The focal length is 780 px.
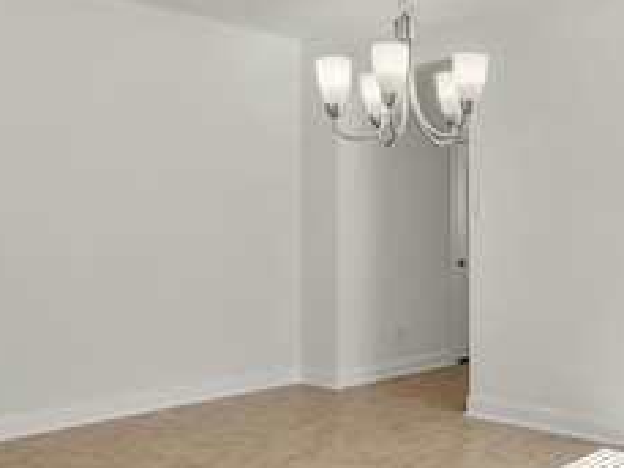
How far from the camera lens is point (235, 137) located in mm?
6225

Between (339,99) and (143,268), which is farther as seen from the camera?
(143,268)

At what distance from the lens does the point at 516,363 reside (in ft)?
15.7

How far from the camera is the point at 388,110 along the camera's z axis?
9.37ft

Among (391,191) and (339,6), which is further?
(391,191)

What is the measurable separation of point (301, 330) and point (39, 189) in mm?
2216

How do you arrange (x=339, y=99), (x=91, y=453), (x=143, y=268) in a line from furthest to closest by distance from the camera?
1. (x=143, y=268)
2. (x=91, y=453)
3. (x=339, y=99)

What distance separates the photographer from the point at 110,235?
5.66 metres

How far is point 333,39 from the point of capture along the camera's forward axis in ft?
20.6

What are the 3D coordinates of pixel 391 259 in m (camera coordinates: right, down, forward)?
(0.70, 0.22, 6.59)

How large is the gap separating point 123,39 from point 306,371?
9.22ft

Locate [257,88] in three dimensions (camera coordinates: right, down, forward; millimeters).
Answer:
(-356, -1122, 6343)

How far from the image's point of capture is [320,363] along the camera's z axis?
640cm

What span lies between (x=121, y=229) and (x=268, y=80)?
5.43ft

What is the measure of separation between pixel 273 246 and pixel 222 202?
554 mm

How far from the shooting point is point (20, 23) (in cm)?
534

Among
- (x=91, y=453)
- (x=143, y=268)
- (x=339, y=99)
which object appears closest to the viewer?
(x=339, y=99)

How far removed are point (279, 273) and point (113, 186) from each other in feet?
4.72

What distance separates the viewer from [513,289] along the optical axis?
15.9 feet

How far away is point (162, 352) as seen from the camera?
586 cm

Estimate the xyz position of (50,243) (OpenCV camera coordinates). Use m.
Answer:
(-1.54, 0.07, 5.44)

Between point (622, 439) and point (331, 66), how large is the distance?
266cm

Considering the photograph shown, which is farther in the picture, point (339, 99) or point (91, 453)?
point (91, 453)
